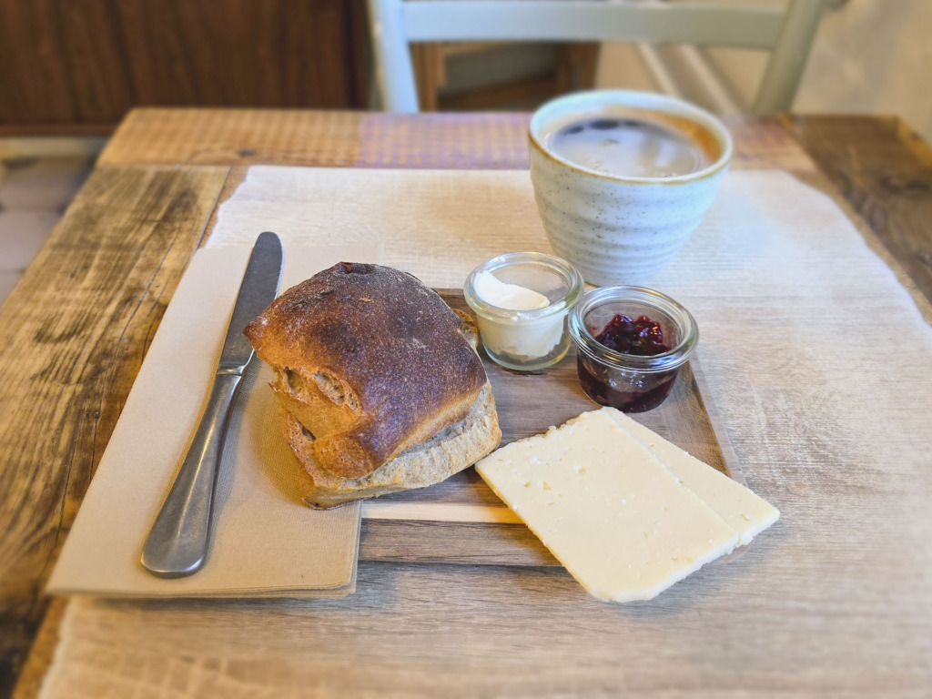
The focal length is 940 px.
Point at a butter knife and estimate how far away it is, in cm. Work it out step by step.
Location: (206, 448)
Opposite edges: (164, 576), (273, 235)
Size in pixels = sqrt((273 - 164)^2 + (576 - 235)^2) = 358 px
Physical size ≈ 15.2 cm
Depth = focal length * physical size / size in pixels = 940 * 15.2 / 358 = 39.9 cm
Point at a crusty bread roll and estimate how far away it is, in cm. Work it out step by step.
Location: (376, 382)
Opposite edges: (294, 287), (452, 471)
Size in pixels = sqrt((452 - 294)^2 + (471 - 287)^2) = 243 px
Physical size ≈ 10.5 cm
Depth = focal length * physical size / size in pixels = 940 * 10.5 / 243 = 40.6 cm
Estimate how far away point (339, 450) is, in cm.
38.6
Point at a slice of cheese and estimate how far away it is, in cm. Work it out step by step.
Location: (608, 507)
Opposite edges: (500, 450), (704, 563)
Size in pixels = sqrt((704 - 500)^2 + (563 - 450)^2) = 233 px
Physical size ≈ 9.7 cm
Depth = focal length * physical size / size in pixels = 940 * 9.7 / 233 = 39.1 cm
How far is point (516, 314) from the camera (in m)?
0.45
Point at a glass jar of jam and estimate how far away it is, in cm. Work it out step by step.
Location: (630, 346)
Opposite edges: (623, 410), (637, 286)
Size in pixels = sqrt((637 - 623)^2 + (410 - 286)^2) = 125 px
Physical size ≈ 6.0 cm
Depth = focal length * physical size / size in pixels = 940 * 6.0 / 125 = 45.1 cm
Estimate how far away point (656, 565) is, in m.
0.37
